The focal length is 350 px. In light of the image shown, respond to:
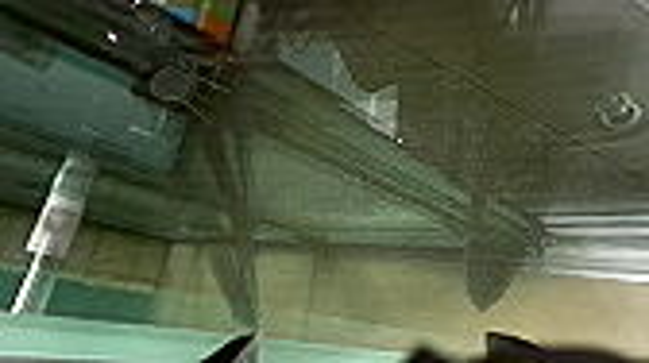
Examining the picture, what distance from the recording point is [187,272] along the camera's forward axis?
0.328m

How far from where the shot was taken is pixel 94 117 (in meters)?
0.337

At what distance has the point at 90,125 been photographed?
13.01 inches
